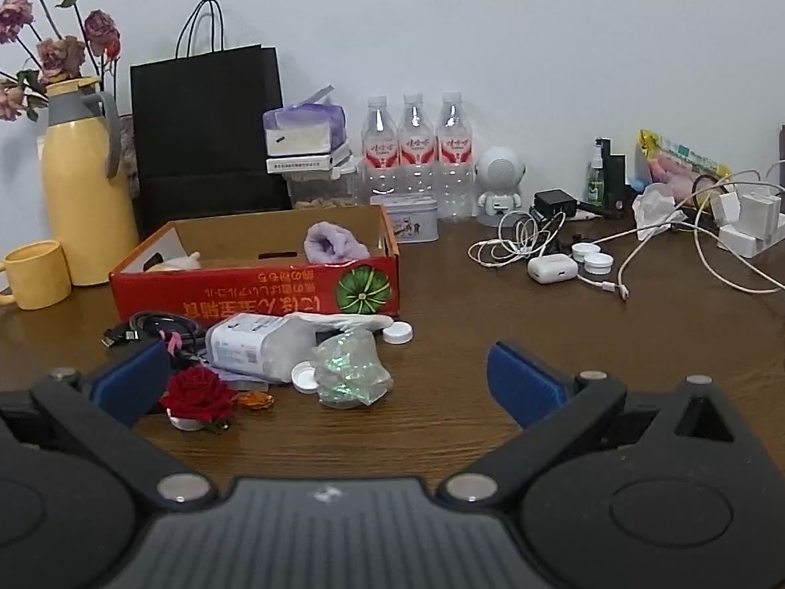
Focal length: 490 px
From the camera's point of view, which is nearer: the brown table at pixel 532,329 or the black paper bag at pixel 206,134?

brown table

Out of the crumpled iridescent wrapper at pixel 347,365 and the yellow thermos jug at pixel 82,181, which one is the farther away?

yellow thermos jug

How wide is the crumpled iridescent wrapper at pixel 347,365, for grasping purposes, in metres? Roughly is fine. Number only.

0.05

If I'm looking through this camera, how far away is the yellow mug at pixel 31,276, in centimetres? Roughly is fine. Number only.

58

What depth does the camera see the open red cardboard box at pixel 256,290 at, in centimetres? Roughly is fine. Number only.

51

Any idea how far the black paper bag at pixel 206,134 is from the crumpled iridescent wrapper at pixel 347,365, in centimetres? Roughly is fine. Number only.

52

